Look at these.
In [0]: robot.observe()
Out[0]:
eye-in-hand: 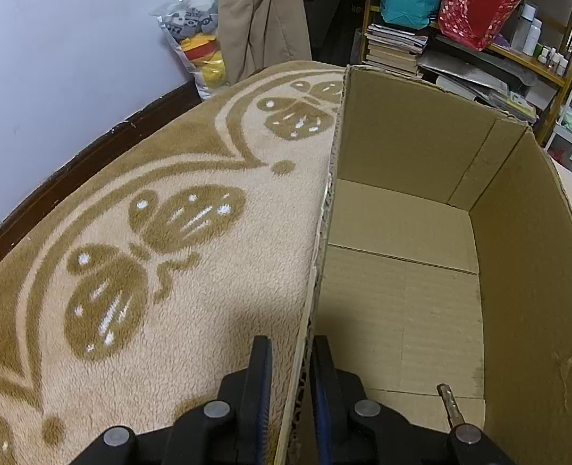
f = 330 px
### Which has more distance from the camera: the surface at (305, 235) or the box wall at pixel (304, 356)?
the surface at (305, 235)

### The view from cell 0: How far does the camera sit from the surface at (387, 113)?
21.5cm

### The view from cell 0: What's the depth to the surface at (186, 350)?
20.6cm

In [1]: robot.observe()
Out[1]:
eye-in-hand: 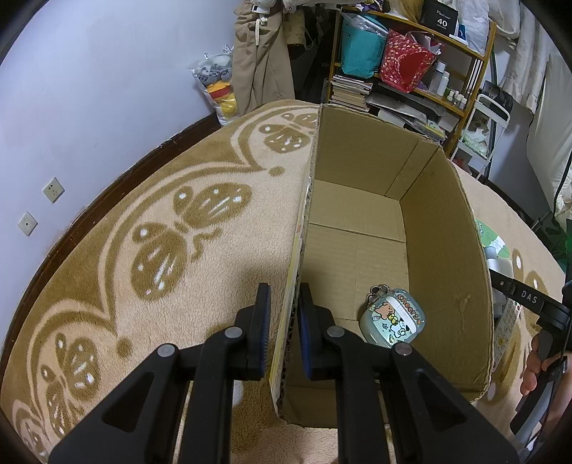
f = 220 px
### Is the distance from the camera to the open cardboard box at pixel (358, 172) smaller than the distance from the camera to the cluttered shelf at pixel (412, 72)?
yes

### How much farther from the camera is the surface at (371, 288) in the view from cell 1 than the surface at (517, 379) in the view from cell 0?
6.0cm

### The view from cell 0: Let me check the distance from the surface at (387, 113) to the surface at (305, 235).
11.6cm

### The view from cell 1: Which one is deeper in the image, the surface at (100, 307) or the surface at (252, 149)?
the surface at (252, 149)

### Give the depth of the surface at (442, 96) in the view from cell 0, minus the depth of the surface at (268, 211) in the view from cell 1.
-8.3cm

